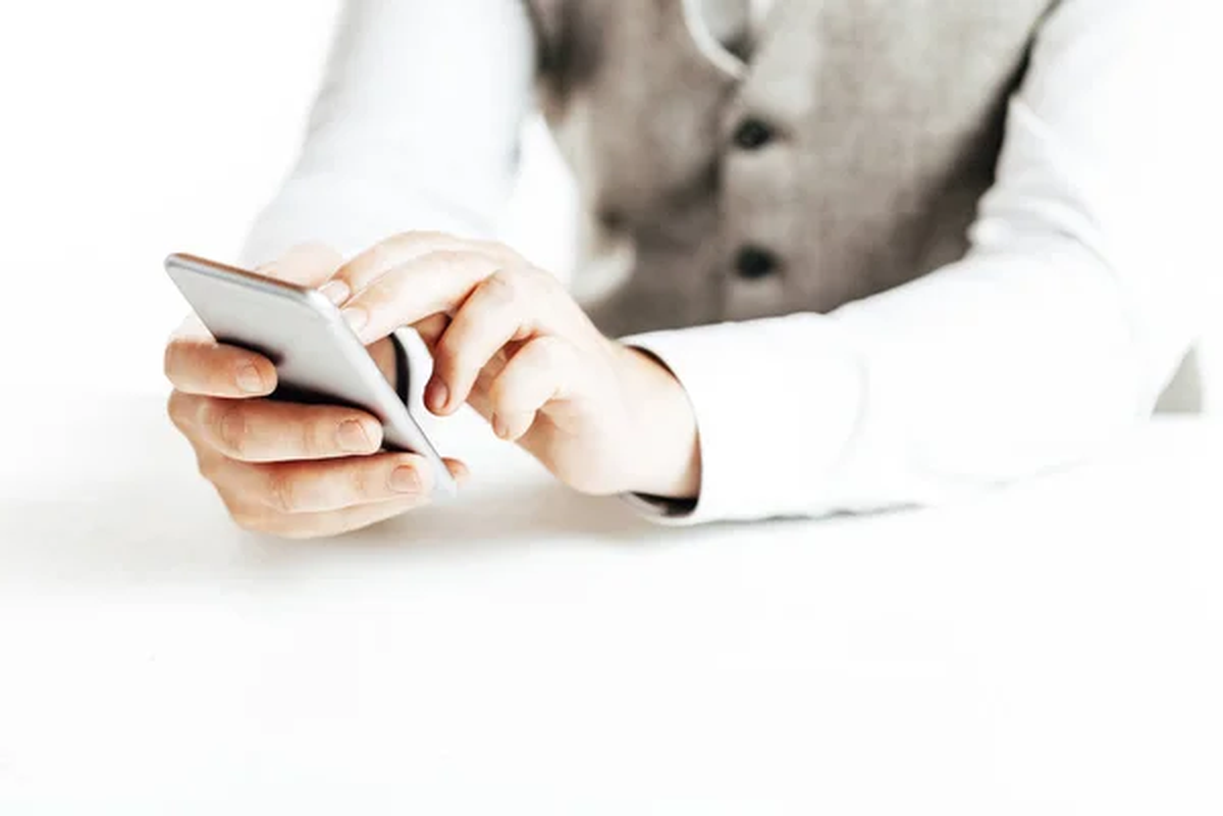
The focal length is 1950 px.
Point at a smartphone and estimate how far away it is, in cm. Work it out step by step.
Position in the image: (302, 347)
Edges: (170, 256), (455, 486)
Apparent size = sqrt((455 - 170)^2 + (486 - 256)^2) = 366 px
Actual size: about 12.9 cm
Distance = focal length * actual size / apparent size = 1950 * 12.9 / 366 = 68.7 cm
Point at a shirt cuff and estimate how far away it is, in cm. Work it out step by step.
Position in the image: (761, 415)
Edges: (732, 519), (789, 317)
Apparent size = sqrt((789 - 732)^2 + (519 - 317)^2) = 210 px
Actual size: about 8.7 cm
Distance = focal length * actual size / apparent size = 1950 * 8.7 / 210 = 80.8 cm
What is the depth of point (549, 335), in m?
0.744
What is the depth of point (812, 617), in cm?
74.2
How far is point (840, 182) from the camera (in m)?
1.013
